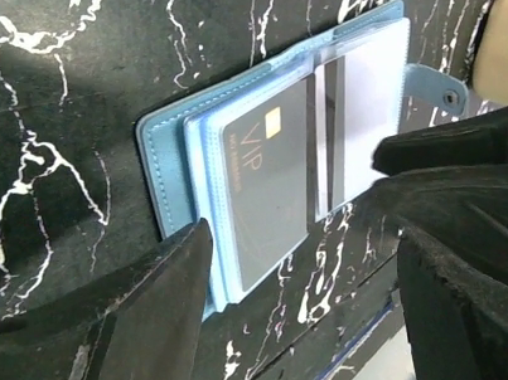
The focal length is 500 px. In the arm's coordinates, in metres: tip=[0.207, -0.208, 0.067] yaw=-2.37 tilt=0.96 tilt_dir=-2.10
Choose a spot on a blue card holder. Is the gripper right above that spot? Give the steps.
Blue card holder: at (180, 137)
Spot straight below the gripper: (206, 182)
Offset right in the image ≈ -0.003 m
Offset up in the image ≈ 0.018 m
Image right, in the arm's axes = (cos(yaw), sin(yaw)) = (cos(-2.37), sin(-2.37)) = (-0.717, -0.697)
Image up, in the arm's axes = (-sin(yaw), cos(yaw)) = (0.697, -0.717)
Move = offset right * image right + offset up * image up = -0.003 * (-0.717, -0.697) + 0.018 * (0.697, -0.717) = (0.015, -0.011) m
Target = tip + move = (0.207, -0.208) + (0.015, -0.011) = (0.222, -0.219) m
Length of the move = sqrt(0.015^2 + (-0.011)^2) = 0.019 m
Lined up (within 0.02 m)? 0.019 < 0.02, so yes
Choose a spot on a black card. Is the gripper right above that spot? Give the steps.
Black card: at (267, 152)
Spot straight below the gripper: (206, 182)
Offset right in the image ≈ 0.030 m
Offset up in the image ≈ -0.005 m (measured parallel to the ground, though from here the point appears above the landing spot)
Image right, in the arm's axes = (cos(yaw), sin(yaw)) = (cos(-2.37), sin(-2.37)) = (-0.717, -0.697)
Image up, in the arm's axes = (-sin(yaw), cos(yaw)) = (0.697, -0.717)
Move = offset right * image right + offset up * image up = 0.030 * (-0.717, -0.697) + (-0.005) * (0.697, -0.717) = (-0.025, -0.017) m
Target = tip + move = (0.207, -0.208) + (-0.025, -0.017) = (0.182, -0.225) m
Length of the move = sqrt((-0.025)^2 + (-0.017)^2) = 0.030 m
Lined up (within 0.02 m)? 0.030 >= 0.02, so no
